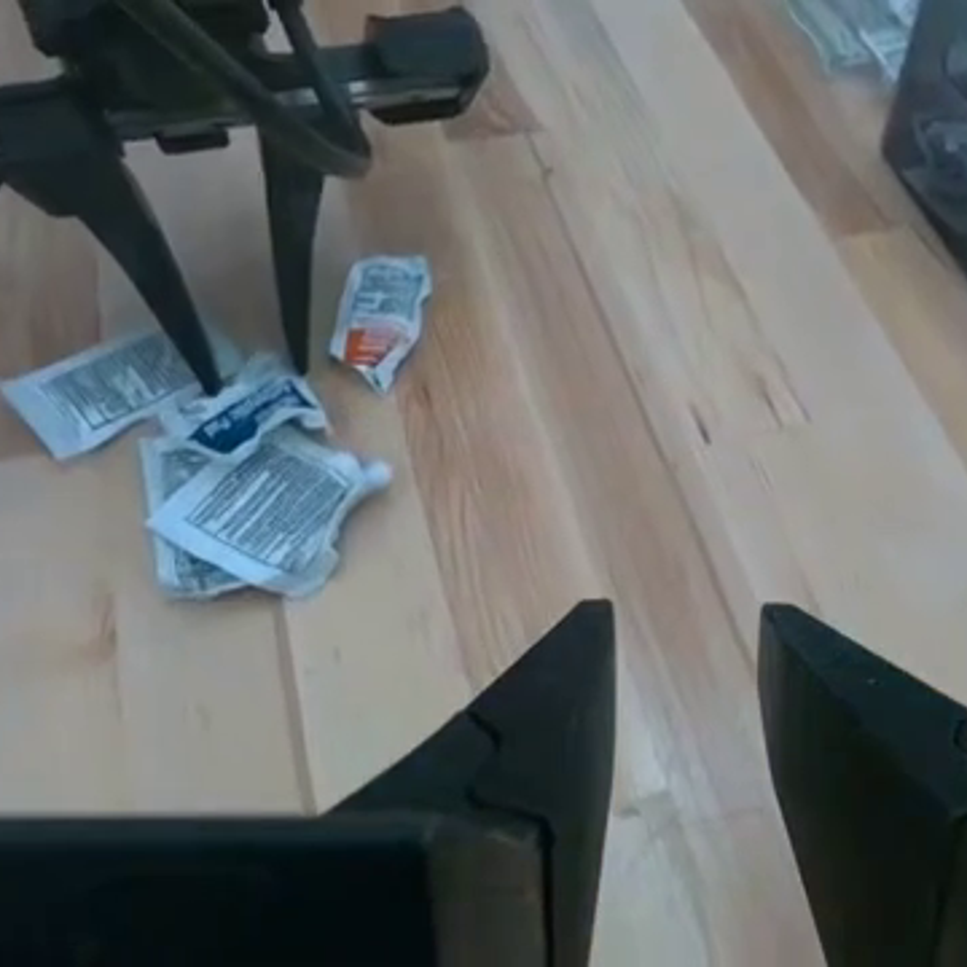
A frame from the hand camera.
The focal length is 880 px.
What's the planar correction from the current tool axis to the white printed packet at (380, 326)?
Options: right 85 mm, up 4 mm | left 85 mm, up 4 mm
left 85 mm, up 4 mm
Looking at this photo, what's the depth of the white printed packet at (380, 326)?
Options: 854 mm | 496 mm | 288 mm | 1469 mm
288 mm
